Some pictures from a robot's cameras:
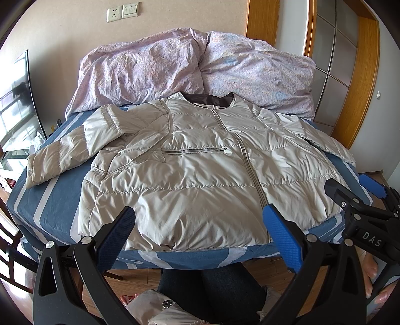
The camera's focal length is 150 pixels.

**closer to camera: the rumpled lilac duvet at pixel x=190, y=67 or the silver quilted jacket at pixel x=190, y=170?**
The silver quilted jacket

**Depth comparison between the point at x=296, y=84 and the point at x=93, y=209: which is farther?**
The point at x=296, y=84

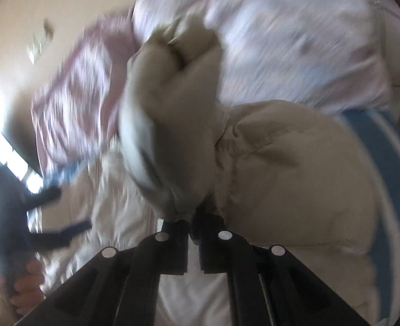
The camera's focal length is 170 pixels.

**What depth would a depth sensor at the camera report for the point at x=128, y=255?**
Approx. 6.8cm

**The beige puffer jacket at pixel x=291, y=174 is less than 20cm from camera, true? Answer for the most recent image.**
Yes

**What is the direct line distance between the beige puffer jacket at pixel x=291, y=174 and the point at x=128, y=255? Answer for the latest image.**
Approx. 13.8cm

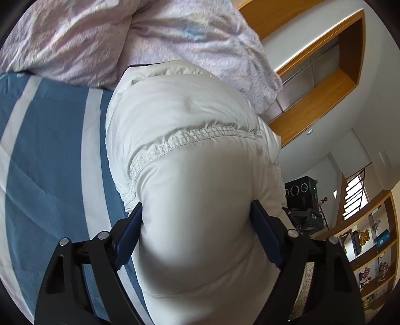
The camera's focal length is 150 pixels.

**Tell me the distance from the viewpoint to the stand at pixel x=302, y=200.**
Approx. 25.4cm

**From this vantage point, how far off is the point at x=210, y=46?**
Approx. 27.6cm

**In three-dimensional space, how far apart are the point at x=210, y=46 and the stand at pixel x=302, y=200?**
Approx. 38.5cm

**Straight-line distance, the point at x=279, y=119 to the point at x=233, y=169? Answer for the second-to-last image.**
Approx. 7.3cm

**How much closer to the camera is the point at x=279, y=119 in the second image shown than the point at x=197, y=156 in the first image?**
11.7cm

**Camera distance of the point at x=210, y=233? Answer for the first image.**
Approx. 17.0cm

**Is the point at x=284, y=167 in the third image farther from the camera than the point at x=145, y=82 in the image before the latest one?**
Yes

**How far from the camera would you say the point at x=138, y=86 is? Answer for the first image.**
Approx. 49.5cm

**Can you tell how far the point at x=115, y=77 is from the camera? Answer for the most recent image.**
Approx. 22.7cm

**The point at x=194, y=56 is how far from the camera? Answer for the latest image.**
Approx. 28.7cm

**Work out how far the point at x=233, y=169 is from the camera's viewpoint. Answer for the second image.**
Approx. 15.4cm

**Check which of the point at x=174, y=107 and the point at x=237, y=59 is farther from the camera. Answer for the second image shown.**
The point at x=237, y=59

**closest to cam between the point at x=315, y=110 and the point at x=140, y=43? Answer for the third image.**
The point at x=140, y=43

